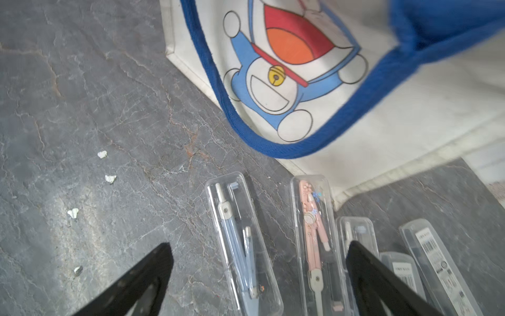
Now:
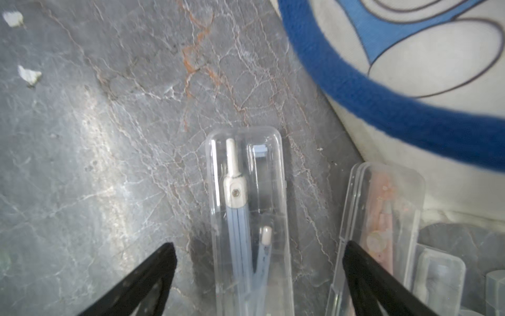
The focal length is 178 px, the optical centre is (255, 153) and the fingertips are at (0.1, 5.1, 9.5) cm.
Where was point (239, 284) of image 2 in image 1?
[238, 268]
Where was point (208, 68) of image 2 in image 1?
[199, 151]
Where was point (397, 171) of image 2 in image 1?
[309, 176]
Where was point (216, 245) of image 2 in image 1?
[220, 247]
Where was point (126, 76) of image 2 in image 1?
[158, 166]
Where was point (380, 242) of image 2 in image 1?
[311, 217]
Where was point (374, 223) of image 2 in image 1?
[306, 208]
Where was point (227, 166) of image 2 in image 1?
[218, 198]
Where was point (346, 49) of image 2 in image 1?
[263, 126]
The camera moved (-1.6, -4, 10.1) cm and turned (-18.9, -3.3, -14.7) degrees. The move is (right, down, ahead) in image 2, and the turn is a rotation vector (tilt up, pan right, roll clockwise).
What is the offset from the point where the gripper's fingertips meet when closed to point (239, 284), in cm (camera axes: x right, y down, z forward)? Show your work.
In image 1: (238, 268)
Lens distortion: small
With the camera's turn undone = (238, 268) rotated by (18.9, 3.3, 14.7) degrees = (232, 192)
Shift in y = 192 - 284 = -92 px
Pixels from centre = 192 - 153 = 39 px
Depth = (focal length * move down - pixels from centre * move ahead) / shift = (178 * (-4) - 39 * 10.1) / (-92) = (-712 - 393.9) / (-92) = -1105.9 / (-92) = 12.0 cm
Right of the camera ~ -1.2 cm
Down from the camera ~ 8.2 cm
From the fingertips = (right, down, depth) - fingertips = (-1.2, 8.2, 12.0) - (0.1, 5.1, 9.5) = (-1.3, 3.1, 2.5) cm
Would closing now pinch that exact spot? no
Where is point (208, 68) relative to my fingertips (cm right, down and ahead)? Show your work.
In image 1: (199, 151)
Lens distortion: small
With the camera's turn undone = (199, 151) rotated by (18.9, 3.3, 14.7) degrees = (217, 77)
Shift in x = 217 - 208 = 9 px, too small to triangulate
Depth ~ 12.4 cm
Right of the camera ~ -3.3 cm
Down from the camera ~ -5.5 cm
From the fingertips = (right, down, depth) - fingertips = (-3.3, -5.5, 12.4) - (0.1, 5.1, 9.5) = (-3.4, -10.6, 2.9) cm
Would closing now pinch that exact spot? no
